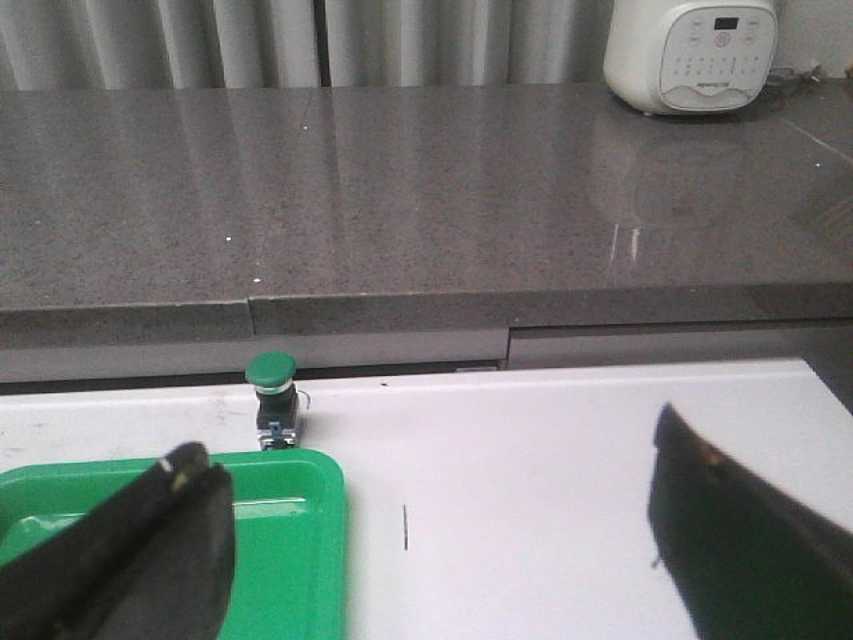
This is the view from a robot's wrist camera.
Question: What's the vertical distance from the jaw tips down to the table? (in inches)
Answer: 11.8

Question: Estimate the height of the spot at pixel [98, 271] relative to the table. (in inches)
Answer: 3.8

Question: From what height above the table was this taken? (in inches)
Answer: 15.4

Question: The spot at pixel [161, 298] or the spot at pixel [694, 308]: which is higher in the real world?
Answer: spot at pixel [161, 298]

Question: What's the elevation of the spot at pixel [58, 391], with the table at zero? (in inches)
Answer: 0.0

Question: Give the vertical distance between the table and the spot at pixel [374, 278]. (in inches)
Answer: 3.7

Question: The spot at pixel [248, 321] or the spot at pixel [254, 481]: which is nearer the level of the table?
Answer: spot at pixel [254, 481]

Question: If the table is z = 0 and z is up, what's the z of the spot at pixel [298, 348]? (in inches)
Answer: 1.3

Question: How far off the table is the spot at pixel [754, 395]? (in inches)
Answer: 0.0

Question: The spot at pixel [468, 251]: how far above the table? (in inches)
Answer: 3.8

